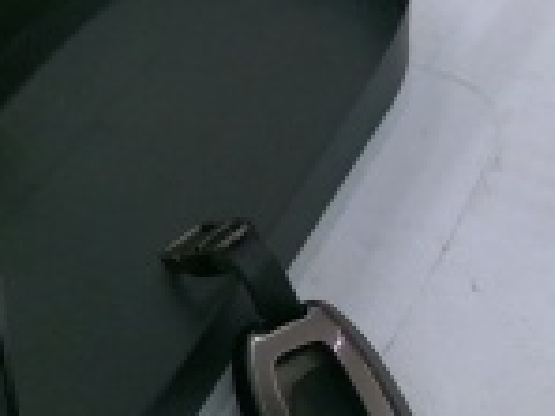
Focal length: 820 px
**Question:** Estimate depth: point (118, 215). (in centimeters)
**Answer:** about 27.9 cm

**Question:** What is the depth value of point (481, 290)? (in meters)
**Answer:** about 0.247 m

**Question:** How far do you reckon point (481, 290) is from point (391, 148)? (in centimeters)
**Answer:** about 6.4 cm

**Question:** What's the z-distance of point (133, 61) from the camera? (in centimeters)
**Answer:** about 32.4 cm

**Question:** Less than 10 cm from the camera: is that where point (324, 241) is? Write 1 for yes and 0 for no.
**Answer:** 0

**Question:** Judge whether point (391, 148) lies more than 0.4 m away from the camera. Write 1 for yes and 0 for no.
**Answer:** 0

